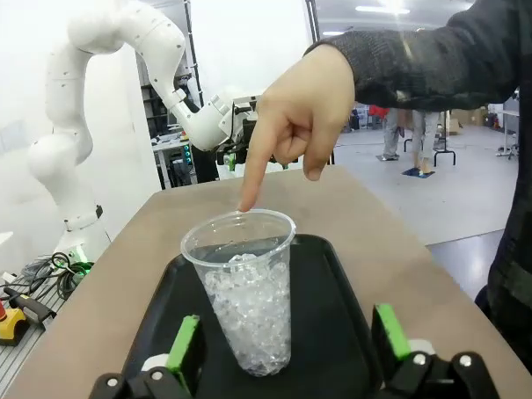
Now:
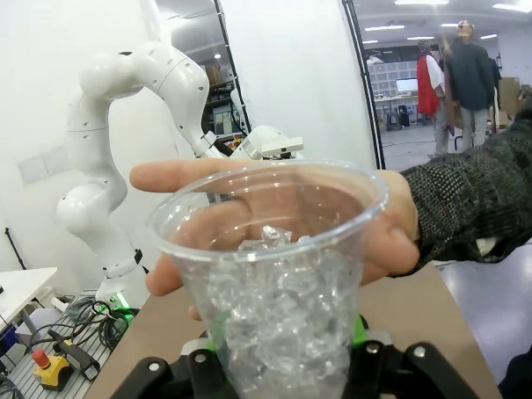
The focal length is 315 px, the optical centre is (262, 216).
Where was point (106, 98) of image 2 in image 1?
[88, 50]
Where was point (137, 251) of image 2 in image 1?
[98, 207]
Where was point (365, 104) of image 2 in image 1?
hidden
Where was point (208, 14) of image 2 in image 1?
[175, 4]
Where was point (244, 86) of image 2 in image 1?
[203, 74]
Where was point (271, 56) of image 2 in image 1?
[232, 46]
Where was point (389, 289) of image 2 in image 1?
[347, 226]
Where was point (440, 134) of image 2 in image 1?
[389, 135]
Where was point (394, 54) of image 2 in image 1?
hidden
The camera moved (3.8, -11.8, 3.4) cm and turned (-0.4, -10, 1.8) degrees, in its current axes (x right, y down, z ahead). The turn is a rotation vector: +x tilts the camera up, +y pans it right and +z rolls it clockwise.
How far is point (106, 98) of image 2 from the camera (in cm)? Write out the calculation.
In image 1: (88, 50)
Lens distortion: too large to triangulate
Depth by eye ~ 61.3 cm
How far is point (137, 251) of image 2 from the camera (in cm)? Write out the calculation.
In image 1: (98, 207)
Lens distortion: too large to triangulate
Depth by eye ~ 83.6 cm
